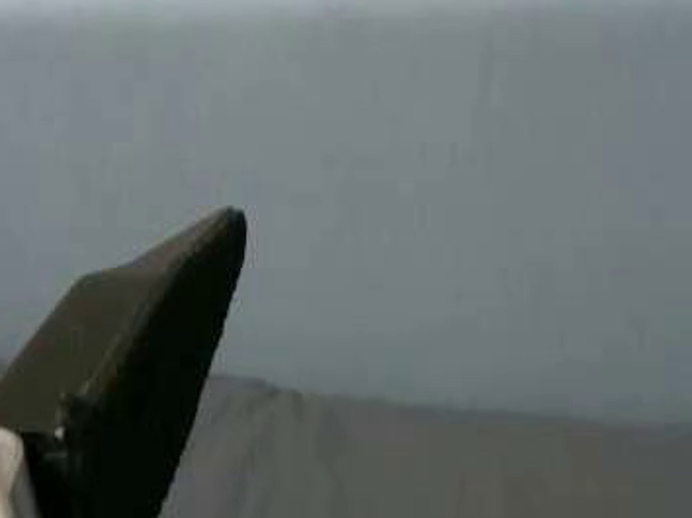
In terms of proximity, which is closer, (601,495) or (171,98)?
(601,495)

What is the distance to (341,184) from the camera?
0.711 meters

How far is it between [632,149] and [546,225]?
10.7 cm

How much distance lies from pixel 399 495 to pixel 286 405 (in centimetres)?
18.6

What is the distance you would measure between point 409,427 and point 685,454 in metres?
0.275

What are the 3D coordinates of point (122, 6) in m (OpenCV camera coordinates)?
(-0.250, -0.215, 0.757)

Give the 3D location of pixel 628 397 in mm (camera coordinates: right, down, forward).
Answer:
(323, 120, 690)

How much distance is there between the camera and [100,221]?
0.820 m

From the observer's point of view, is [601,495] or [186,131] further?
[186,131]

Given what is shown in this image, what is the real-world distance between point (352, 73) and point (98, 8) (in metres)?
0.308

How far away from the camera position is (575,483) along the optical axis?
0.563 meters

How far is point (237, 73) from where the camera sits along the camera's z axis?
715mm

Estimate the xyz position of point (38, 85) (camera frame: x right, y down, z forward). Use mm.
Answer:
(-358, -155, 803)

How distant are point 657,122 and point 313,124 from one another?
1.185ft

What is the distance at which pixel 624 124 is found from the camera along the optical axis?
605mm

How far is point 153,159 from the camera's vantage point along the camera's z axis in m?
0.774

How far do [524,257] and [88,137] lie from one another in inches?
20.56

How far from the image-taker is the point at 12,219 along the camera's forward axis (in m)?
0.864

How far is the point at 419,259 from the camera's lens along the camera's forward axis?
2.330 feet

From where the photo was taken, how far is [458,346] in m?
0.728
